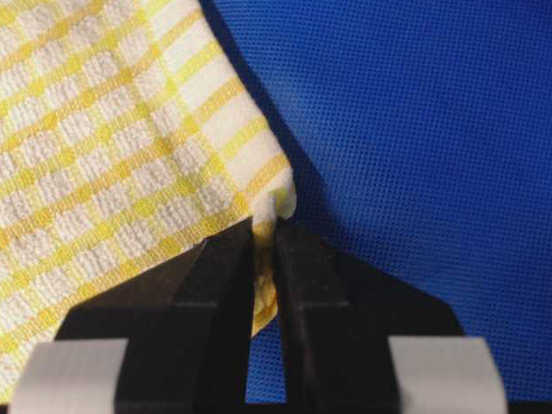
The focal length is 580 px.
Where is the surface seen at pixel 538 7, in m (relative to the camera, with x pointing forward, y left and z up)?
(0.177, -0.080, 0.061)

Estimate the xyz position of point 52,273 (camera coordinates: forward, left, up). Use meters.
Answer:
(0.166, 0.064, -0.019)

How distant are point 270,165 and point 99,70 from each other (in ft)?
0.197

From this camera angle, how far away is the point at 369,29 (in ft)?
0.583

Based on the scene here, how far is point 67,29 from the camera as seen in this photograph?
17.7 cm

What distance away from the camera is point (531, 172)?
0.169 meters

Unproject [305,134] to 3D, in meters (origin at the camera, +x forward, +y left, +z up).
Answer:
(0.173, -0.009, 0.022)

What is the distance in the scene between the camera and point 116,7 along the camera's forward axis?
18.0 cm

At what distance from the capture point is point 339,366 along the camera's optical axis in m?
0.073

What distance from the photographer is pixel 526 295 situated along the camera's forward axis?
0.164 meters

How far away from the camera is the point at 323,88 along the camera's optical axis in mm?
175

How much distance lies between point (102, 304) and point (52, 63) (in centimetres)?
11.3

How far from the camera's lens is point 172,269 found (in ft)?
0.349

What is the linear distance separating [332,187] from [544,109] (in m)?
0.067

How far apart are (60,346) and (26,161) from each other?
0.111m

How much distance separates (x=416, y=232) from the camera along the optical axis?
6.61 inches

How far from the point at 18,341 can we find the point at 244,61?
10.6 centimetres

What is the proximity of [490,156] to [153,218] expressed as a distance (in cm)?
10.1
